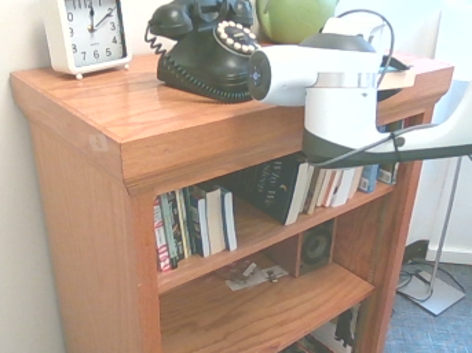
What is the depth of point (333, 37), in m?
0.711
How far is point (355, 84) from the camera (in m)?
0.706
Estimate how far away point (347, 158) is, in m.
0.724
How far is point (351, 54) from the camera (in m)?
0.698
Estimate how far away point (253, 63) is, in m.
0.764
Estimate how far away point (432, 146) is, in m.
0.675
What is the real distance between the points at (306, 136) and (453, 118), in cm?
19.0
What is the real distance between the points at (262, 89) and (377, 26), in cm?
23.8
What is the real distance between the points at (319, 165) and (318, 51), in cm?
15.0
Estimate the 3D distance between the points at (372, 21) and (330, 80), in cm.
18.9
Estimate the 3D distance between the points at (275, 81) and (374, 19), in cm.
21.7
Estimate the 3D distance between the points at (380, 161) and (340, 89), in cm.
10.6
